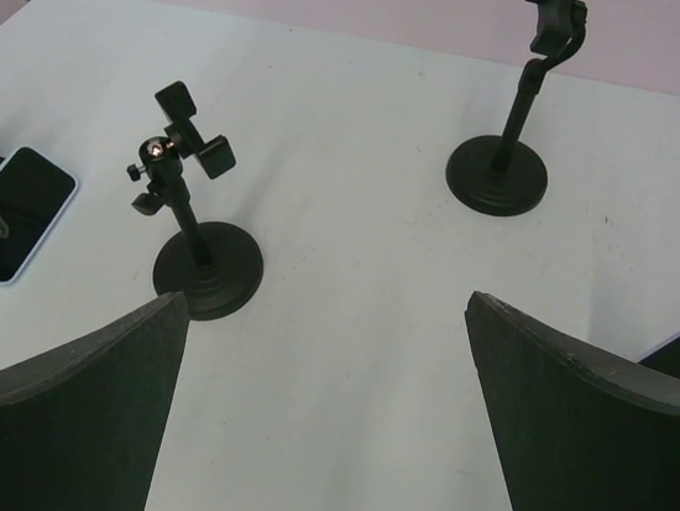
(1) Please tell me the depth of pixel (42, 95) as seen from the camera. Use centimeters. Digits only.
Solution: 65.8
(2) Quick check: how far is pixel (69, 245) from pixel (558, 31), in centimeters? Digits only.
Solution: 51.6
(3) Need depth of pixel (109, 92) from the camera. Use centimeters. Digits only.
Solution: 65.7
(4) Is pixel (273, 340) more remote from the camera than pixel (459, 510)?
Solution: yep
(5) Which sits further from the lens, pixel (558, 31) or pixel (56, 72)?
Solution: pixel (56, 72)
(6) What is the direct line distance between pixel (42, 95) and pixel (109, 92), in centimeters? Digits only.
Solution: 9.6
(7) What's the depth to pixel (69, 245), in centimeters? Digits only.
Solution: 52.2
